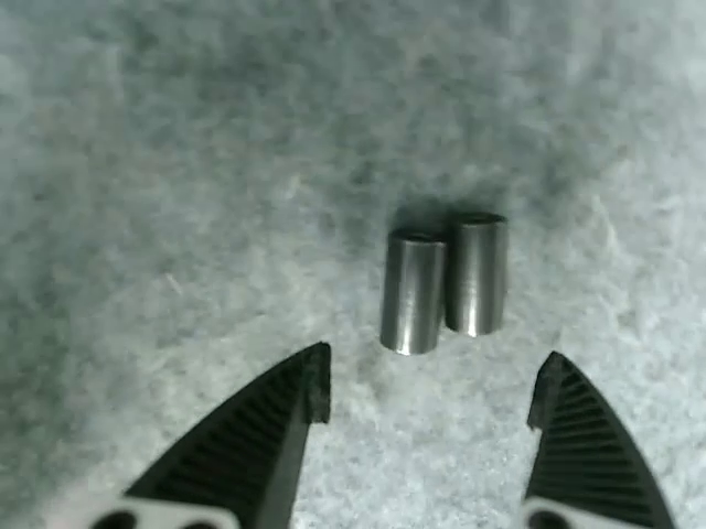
The sleeves at (414,292) nearer to the lens than point (181,450)?
[A] No [B] Yes
[A] No
the camera and point (510,365) more than 76mm apart?
[A] No [B] Yes
[B] Yes
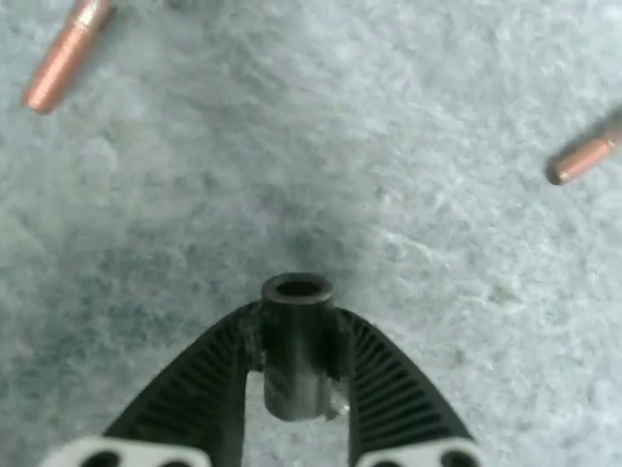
Point (452,286) nearer to the lens than the short black cylindrical sleeve at (296,360)?
[A] Yes [B] No
[B] No
the camera and point (11,241) more than 320mm apart?
[A] Yes [B] No
[B] No
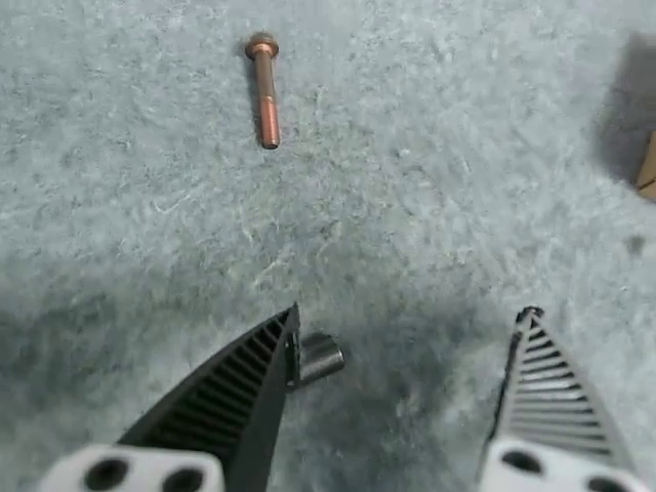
Point (164,378) nearer to the lens than point (476,268)?
[A] No [B] Yes
[B] Yes
the camera and the dark sleeve at (320,359) more than 500mm apart?
[A] Yes [B] No
[B] No
